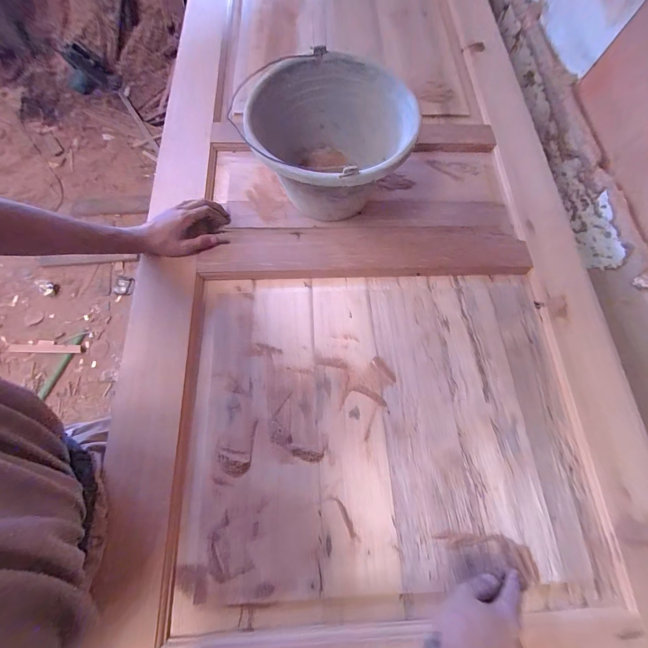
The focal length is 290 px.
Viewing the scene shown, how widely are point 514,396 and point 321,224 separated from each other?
44.3 cm

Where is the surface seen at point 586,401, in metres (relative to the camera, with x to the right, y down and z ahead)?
(0.428, 0.126, 0.468)

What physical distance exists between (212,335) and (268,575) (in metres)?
0.346

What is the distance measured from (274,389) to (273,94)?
491 millimetres

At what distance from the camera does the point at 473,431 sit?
1.437 ft

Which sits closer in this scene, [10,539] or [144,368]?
[10,539]

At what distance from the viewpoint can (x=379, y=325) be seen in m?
0.492

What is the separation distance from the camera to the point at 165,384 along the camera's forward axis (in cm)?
49.9

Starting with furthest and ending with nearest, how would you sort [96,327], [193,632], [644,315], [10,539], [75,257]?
[75,257], [96,327], [644,315], [193,632], [10,539]

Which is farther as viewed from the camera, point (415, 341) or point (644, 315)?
point (644, 315)

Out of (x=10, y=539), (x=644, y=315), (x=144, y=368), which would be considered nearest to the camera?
(x=10, y=539)

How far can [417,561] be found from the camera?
0.388 meters

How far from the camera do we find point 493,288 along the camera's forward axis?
51.6cm

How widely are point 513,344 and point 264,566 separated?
0.494m

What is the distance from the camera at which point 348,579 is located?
1.243 ft

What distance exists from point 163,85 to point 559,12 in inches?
85.28

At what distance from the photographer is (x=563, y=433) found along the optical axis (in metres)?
0.453

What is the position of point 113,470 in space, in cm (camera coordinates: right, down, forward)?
(-30.5, 21.1, 41.5)

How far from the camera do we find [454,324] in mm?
498

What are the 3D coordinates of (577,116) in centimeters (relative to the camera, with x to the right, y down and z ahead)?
(62.2, -51.0, 70.5)

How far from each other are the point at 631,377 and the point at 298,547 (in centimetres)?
73.8

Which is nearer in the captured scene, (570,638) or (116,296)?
(570,638)

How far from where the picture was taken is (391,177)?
1.872 feet
